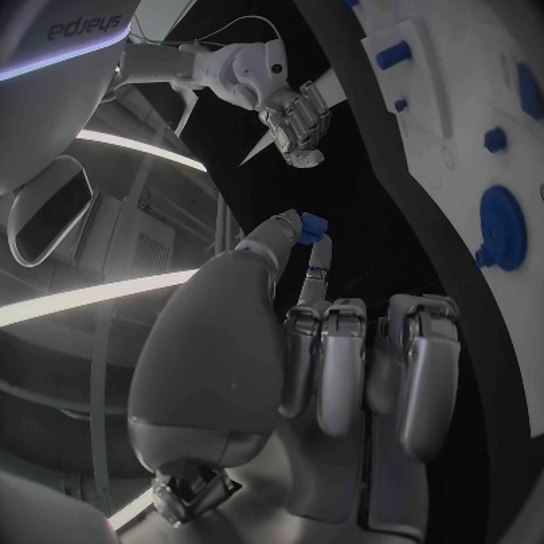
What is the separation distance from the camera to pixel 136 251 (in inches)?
71.45

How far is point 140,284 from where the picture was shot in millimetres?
1265

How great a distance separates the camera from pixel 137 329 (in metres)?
1.74

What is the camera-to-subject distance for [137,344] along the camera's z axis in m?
1.69

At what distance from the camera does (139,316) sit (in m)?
1.79

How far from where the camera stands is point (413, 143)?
21.4 centimetres

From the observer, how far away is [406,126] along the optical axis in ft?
0.69

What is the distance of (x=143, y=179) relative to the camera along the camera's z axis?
1972 millimetres

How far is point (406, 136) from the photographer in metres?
0.23
